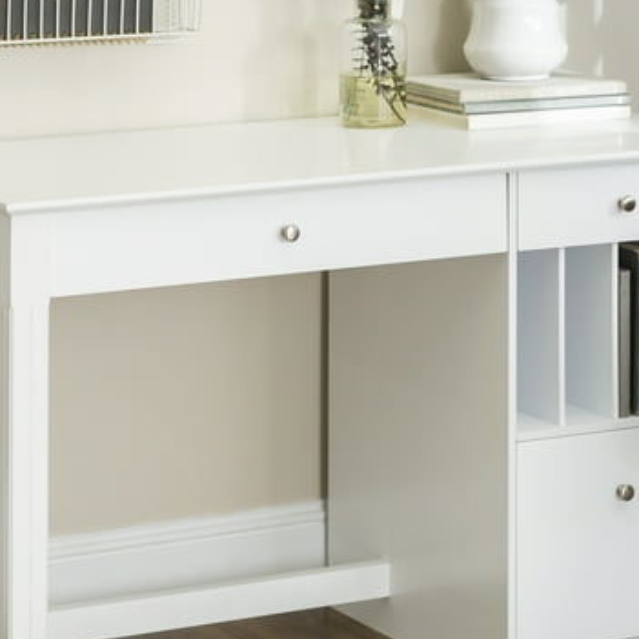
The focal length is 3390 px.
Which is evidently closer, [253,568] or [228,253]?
[228,253]

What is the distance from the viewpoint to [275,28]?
5.36 m

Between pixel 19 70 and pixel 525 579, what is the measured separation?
1.08 metres

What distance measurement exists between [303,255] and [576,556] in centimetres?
73

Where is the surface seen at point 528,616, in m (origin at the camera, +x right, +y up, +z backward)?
(0.30, -0.43, -4.91)

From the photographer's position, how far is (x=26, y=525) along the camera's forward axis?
4.32 m

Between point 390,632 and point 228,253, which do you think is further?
point 390,632

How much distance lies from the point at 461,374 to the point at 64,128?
0.73 m

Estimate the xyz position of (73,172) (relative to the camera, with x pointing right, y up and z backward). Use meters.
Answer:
(-0.33, 0.20, -4.56)

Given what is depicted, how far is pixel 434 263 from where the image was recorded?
501 centimetres

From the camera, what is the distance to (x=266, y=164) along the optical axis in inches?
183

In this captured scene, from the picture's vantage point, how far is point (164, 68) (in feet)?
17.2

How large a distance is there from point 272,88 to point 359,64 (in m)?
0.22

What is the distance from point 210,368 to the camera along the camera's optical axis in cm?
546

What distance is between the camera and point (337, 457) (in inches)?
219

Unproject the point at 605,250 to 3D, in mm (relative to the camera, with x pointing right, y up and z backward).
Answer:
(413, 100, -4897)

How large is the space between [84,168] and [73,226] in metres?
0.37

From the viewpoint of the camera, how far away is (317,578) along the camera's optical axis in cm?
527

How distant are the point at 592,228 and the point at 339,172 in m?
0.47

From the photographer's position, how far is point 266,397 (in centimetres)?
555

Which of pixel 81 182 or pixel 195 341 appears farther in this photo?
pixel 195 341
